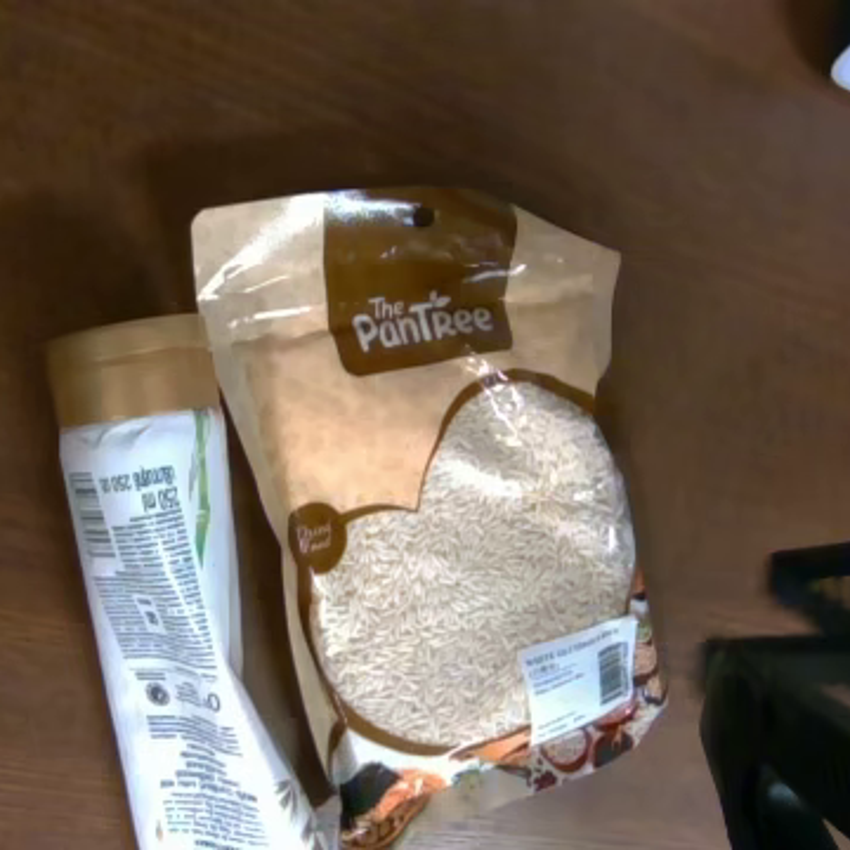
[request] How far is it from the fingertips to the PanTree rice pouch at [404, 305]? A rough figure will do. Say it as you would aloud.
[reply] Twenty centimetres
